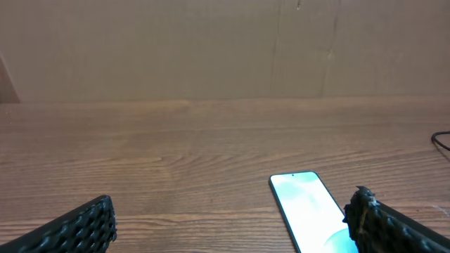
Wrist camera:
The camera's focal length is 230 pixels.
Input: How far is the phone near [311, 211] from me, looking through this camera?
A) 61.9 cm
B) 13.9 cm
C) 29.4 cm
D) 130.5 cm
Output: C
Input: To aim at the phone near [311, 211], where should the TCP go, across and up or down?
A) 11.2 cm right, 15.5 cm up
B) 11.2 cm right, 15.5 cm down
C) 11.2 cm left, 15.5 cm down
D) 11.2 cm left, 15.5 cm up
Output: B
